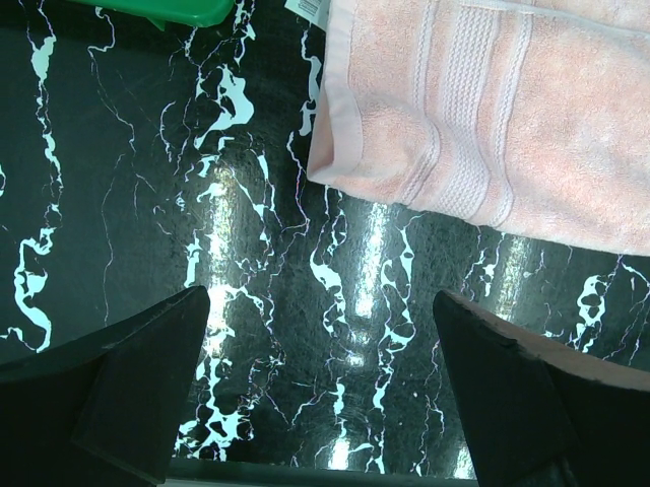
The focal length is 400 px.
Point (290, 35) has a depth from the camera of 26 cm.
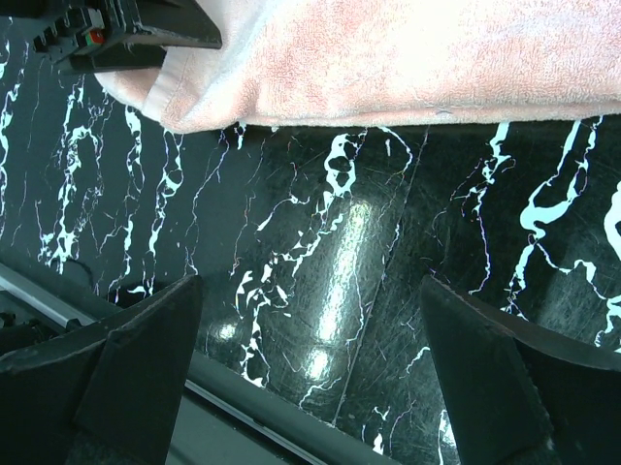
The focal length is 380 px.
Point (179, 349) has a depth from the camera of 12 cm.
